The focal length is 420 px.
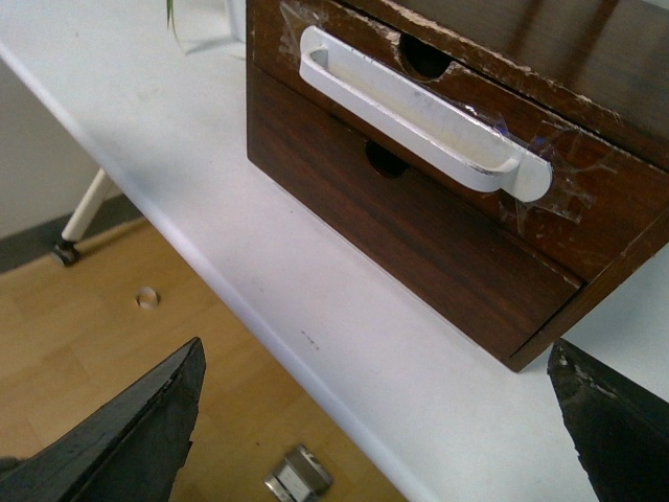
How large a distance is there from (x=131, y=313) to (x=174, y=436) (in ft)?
4.04

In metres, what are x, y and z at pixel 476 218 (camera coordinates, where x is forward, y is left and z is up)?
(0.288, -0.098, 0.026)

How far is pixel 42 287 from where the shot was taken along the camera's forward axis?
3.930ft

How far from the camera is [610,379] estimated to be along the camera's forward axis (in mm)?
81

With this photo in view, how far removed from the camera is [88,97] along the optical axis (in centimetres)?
51.2

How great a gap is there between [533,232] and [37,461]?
10.60 inches

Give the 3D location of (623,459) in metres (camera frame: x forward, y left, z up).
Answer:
(0.076, -0.053, -0.038)

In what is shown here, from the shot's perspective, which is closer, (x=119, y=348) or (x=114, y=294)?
(x=119, y=348)

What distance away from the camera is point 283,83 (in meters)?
0.36

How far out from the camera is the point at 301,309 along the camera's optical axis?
0.35 metres

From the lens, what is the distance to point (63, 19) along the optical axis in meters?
0.63

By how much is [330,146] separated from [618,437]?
31.3cm

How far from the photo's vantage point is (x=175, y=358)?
0.09 meters

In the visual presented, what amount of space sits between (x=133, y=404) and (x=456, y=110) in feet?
0.80

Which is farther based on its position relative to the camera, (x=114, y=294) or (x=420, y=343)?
(x=114, y=294)

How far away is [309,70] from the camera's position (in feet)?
0.93

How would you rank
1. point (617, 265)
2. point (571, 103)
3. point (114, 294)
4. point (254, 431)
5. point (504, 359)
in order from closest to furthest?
point (571, 103)
point (617, 265)
point (504, 359)
point (254, 431)
point (114, 294)

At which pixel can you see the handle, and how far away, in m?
(418, 115), 0.271 m
